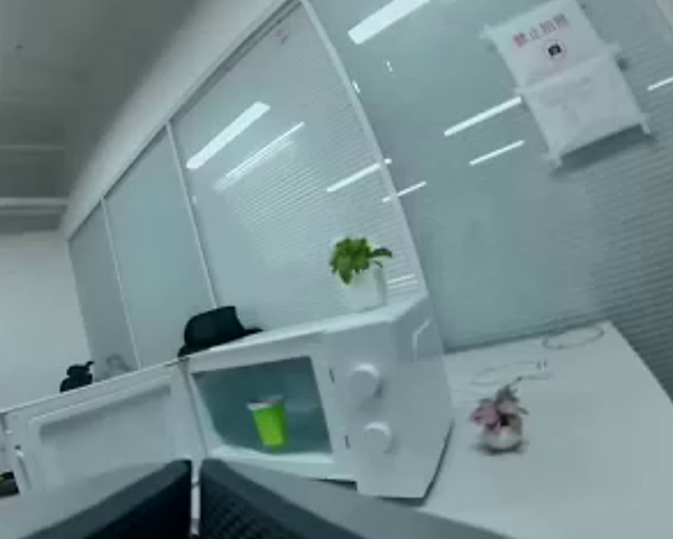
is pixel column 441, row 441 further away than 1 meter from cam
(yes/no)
no
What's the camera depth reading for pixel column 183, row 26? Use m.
1.75
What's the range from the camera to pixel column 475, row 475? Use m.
0.48
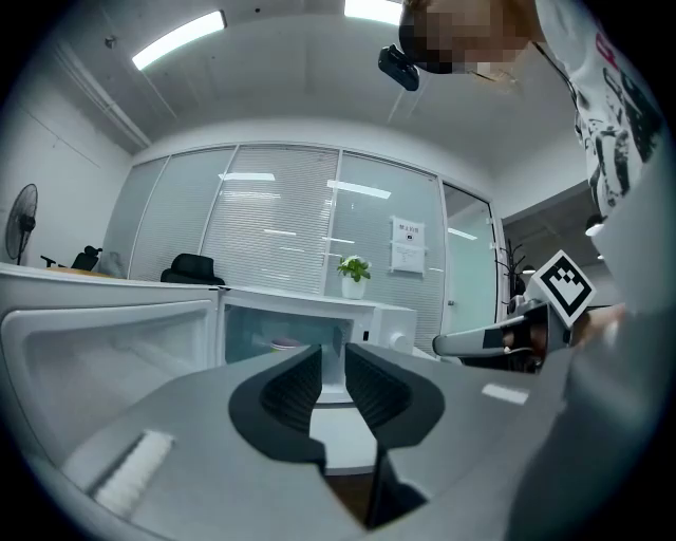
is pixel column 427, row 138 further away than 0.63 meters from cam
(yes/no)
yes
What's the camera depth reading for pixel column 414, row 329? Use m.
0.33
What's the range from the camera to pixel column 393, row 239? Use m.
1.31
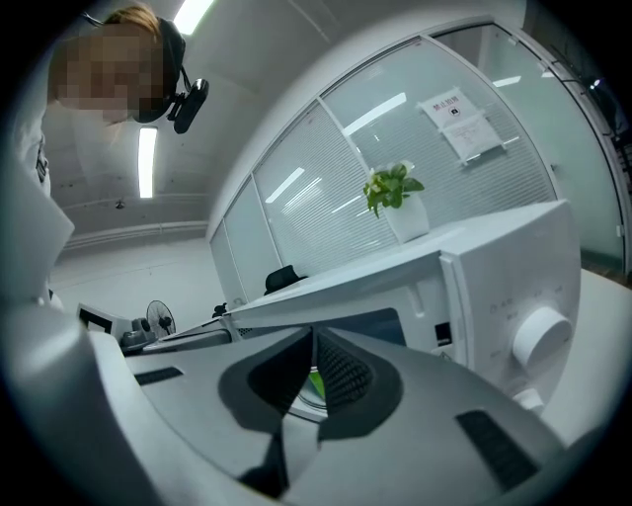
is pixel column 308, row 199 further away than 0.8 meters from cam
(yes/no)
yes
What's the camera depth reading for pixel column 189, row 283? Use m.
2.37
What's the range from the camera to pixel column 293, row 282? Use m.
1.22
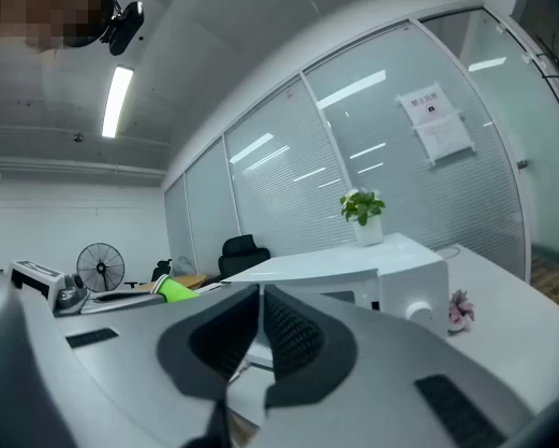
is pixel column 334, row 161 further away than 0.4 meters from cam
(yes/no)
yes
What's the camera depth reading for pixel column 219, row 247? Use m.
1.83
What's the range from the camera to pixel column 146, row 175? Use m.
2.45
